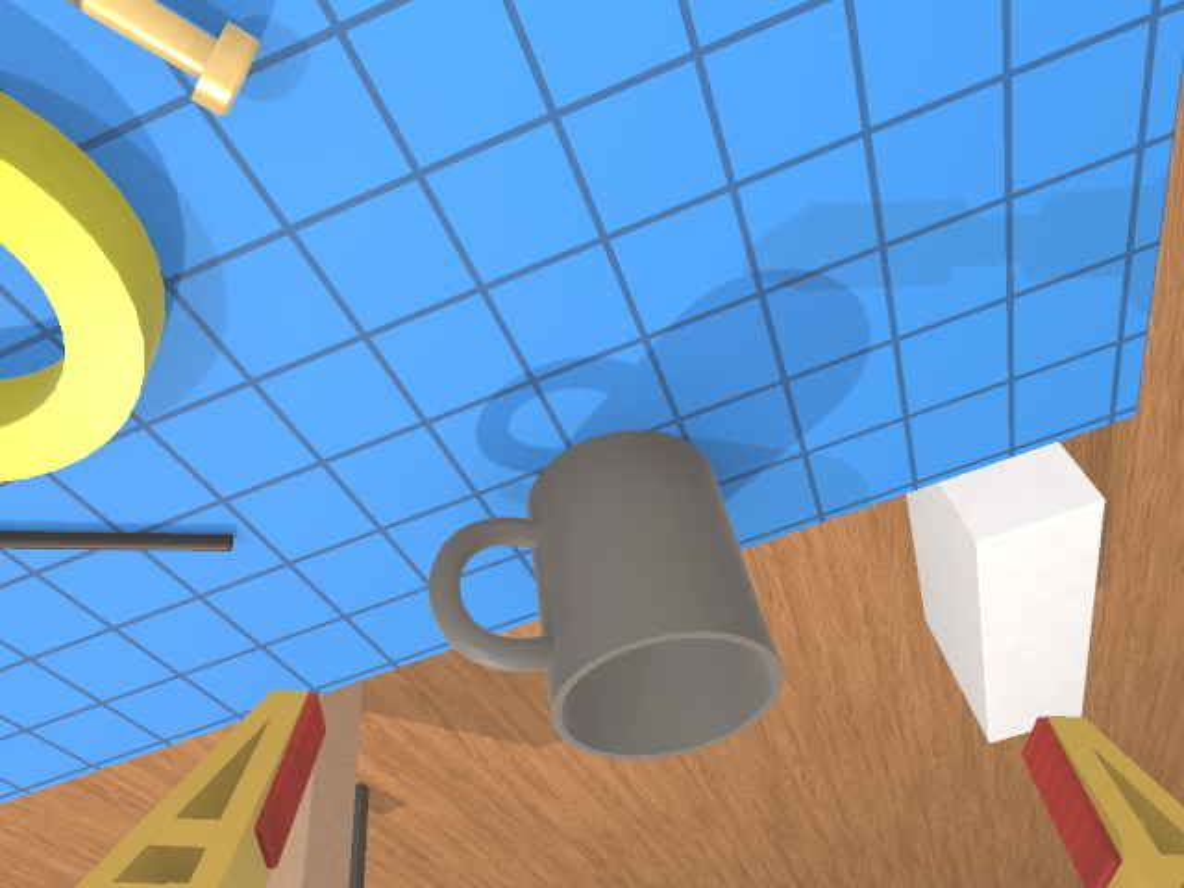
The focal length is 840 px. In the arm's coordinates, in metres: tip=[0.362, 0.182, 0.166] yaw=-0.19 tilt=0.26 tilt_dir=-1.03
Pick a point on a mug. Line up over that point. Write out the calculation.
Mug: at (620, 589)
Where the gripper would land: (550, 188)
Offset right in the image ~ 0.012 m
Offset up in the image ~ -0.093 m
Image right, in the arm's axes = (cos(yaw), sin(yaw)) = (cos(-0.19), sin(-0.19)) = (0.982, -0.189)
Image up, in the arm's axes = (-sin(yaw), cos(yaw)) = (0.189, 0.982)
Move = offset right * image right + offset up * image up = 0.012 * (0.982, -0.189) + (-0.093) * (0.189, 0.982) = (-0.006, -0.094) m
Target = tip + move = (0.362, 0.182) + (-0.006, -0.094) = (0.356, 0.088) m
Length of the move = sqrt((-0.006)**2 + (-0.094)**2) = 0.094 m
Lined up before the move (within 0.02 m)? 0.094 >= 0.02, so no
